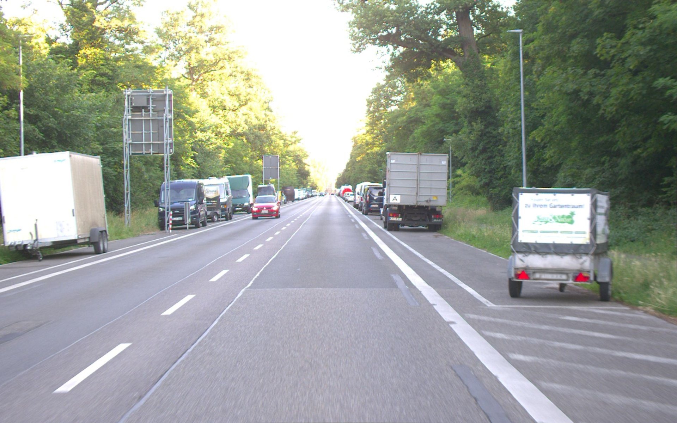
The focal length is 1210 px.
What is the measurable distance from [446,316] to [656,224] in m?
22.5

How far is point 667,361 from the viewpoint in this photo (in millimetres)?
11473

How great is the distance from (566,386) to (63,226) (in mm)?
23928

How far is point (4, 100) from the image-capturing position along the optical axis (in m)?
50.0

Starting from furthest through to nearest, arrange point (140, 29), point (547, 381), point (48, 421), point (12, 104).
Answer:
1. point (140, 29)
2. point (12, 104)
3. point (547, 381)
4. point (48, 421)

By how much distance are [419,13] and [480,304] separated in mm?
52307

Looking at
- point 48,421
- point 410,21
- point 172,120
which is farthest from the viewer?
point 410,21

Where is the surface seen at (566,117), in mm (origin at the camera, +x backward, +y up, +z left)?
(-44291, 3264, -8425)

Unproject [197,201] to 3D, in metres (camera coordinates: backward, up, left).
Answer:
(-56.78, 0.27, 6.52)

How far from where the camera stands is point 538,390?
969 centimetres

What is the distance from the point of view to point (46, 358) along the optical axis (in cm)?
1177

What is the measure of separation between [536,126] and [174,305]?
3794cm

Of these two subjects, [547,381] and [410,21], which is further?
[410,21]

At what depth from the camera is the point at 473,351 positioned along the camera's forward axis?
1205 cm

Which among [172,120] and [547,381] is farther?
[172,120]

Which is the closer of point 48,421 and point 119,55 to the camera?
point 48,421

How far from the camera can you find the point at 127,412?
8.63m

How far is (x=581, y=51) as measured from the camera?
35184 mm

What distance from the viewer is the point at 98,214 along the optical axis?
33.7 meters

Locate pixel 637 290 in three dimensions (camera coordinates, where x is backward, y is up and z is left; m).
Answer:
(-18.15, -1.24, -4.52)

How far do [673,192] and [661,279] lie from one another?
959 inches

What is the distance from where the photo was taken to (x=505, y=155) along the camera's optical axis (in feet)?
227

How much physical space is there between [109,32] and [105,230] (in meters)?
47.5
